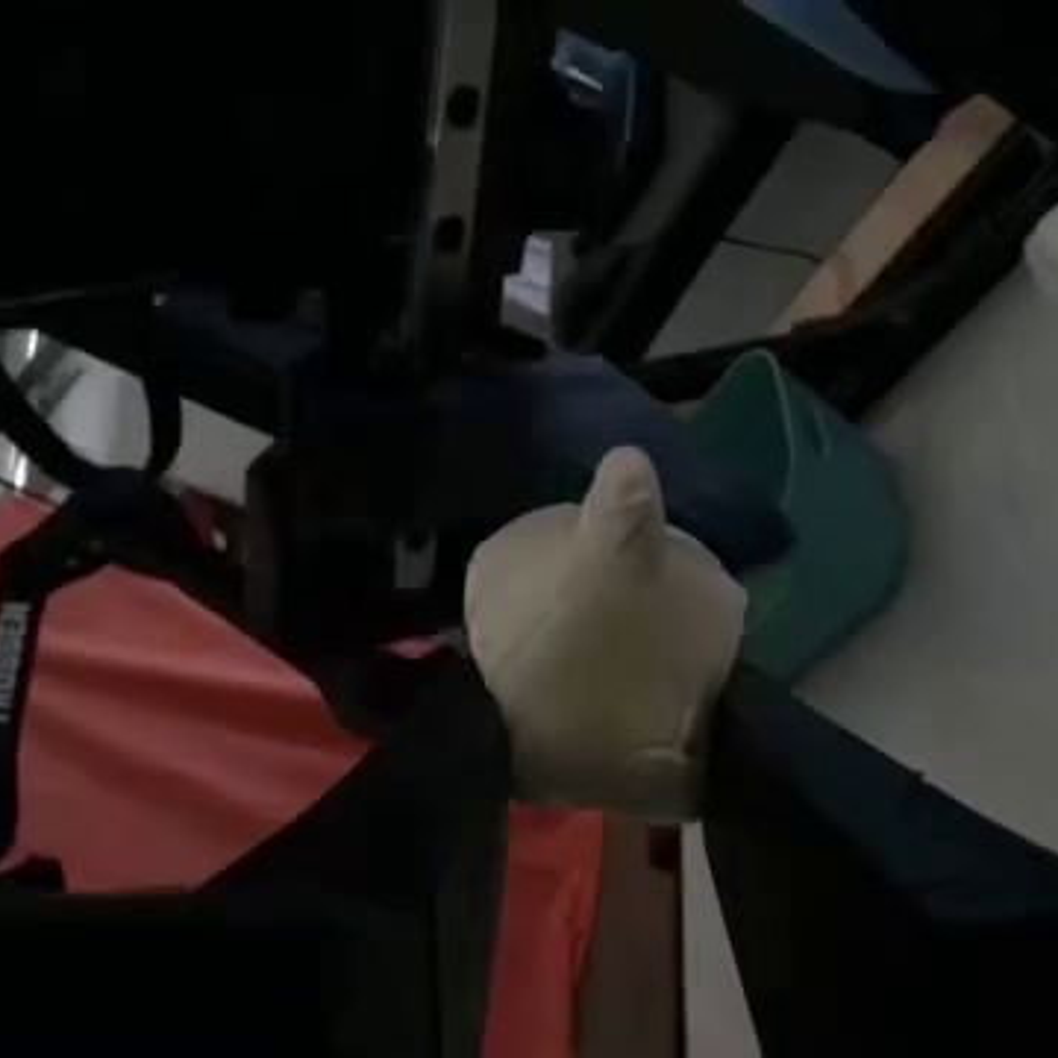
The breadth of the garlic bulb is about 0.029 m.
